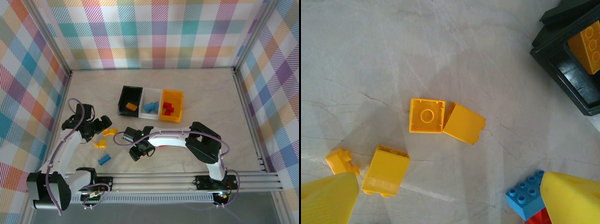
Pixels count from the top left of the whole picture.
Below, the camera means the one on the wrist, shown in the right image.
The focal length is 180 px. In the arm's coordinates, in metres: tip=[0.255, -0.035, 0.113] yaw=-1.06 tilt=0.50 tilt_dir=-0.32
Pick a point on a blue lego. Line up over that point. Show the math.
Blue lego: at (525, 194)
Where the gripper would land: (412, 137)
Gap right in the picture ≈ 0.134 m
Gap up in the picture ≈ -0.083 m
Picture right, in the arm's axes = (cos(yaw), sin(yaw)) = (cos(-1.06), sin(-1.06)) = (0.489, -0.872)
Picture up, in the arm's axes = (-sin(yaw), cos(yaw)) = (0.872, 0.489)
Move = gap right × picture right + gap up × picture up = 0.134 × (0.489, -0.872) + (-0.083) × (0.872, 0.489) = (-0.007, -0.157) m
Target = tip + move = (0.255, -0.035) + (-0.007, -0.157) = (0.248, -0.192) m
Distance to move = √((-0.007)² + (-0.157)²) = 0.157 m
Already lined up (within 0.02 m)? 0.157 ≥ 0.02, so no
